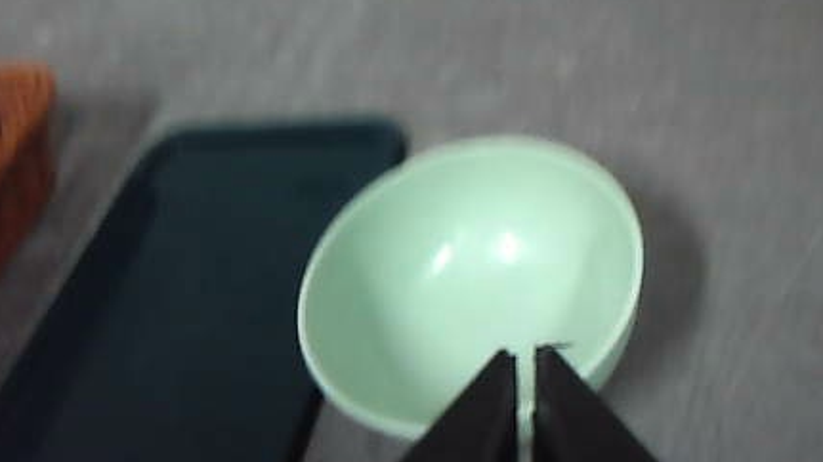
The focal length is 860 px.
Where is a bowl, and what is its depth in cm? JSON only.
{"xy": [495, 243], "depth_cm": 40.0}
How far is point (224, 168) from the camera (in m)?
0.482
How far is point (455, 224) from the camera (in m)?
0.397
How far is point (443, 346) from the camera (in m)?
0.380
